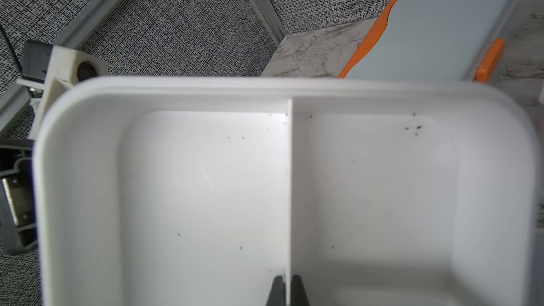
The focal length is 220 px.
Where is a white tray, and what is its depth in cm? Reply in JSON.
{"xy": [207, 185], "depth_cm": 9.6}
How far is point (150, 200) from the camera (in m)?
0.10
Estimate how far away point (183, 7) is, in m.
0.62
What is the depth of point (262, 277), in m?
0.10
